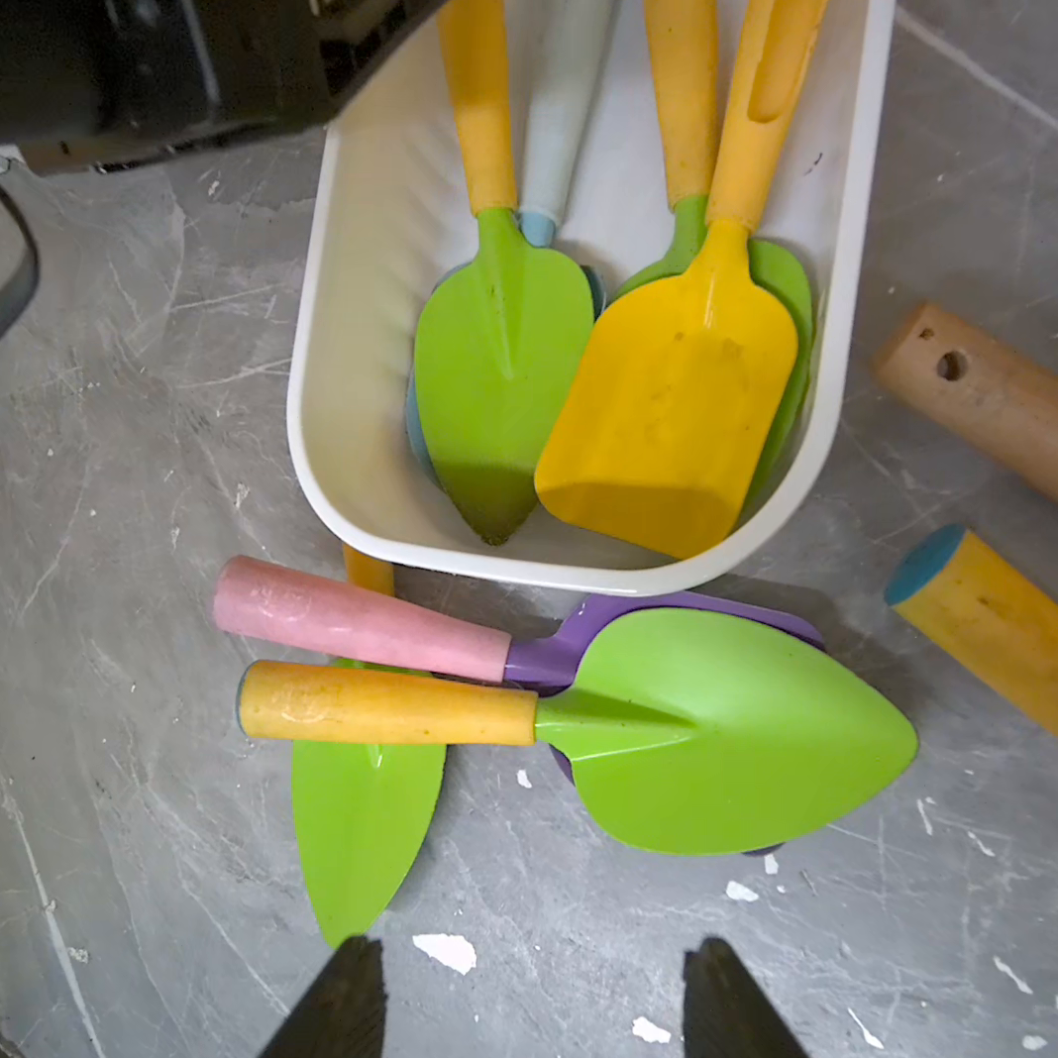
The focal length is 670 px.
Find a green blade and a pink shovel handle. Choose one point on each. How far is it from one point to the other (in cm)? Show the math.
Green blade: pixel (715, 727), depth ≈ 21.5 cm
Pink shovel handle: pixel (273, 603), depth ≈ 22.7 cm
Offset in the image plane ≈ 15.1 cm
Depth offset = 22.7 - 21.5 = 1.2 cm
Total distance = √(offset in the image plane² + depth offset²) = √(15.1² + 1.2²) = 15.1 cm
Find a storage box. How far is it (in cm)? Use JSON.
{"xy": [392, 236], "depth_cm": 23.8}
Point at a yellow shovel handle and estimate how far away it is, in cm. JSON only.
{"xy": [742, 186], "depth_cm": 20.8}
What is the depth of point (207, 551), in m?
0.31
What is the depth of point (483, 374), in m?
0.25
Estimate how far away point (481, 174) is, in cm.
23.7
